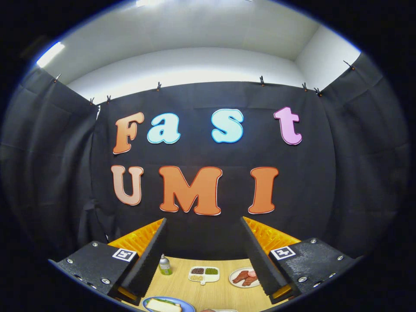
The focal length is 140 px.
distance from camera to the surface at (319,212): 62.8 cm
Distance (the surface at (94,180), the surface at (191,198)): 89.8 cm
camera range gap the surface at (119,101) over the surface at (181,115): 15.6 cm
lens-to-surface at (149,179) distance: 82.6 cm
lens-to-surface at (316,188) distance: 66.9 cm
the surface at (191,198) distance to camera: 75.6 cm
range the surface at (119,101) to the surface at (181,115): 71.4 cm
